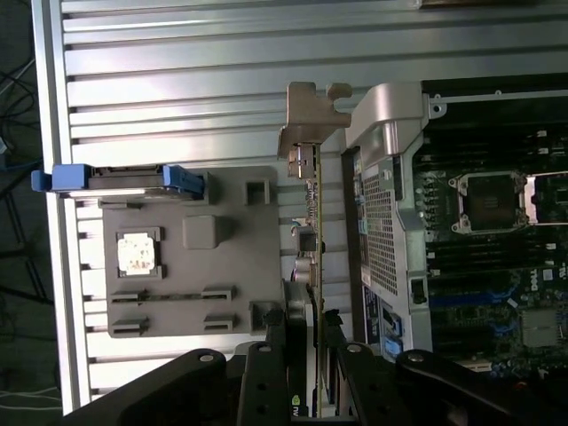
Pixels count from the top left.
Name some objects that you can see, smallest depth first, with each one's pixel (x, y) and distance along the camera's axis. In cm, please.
1. blue and black bracket: [64, 178], 28.0 cm
2. white square chip: [135, 251], 41.9 cm
3. green computer motherboard: [493, 206], 42.5 cm

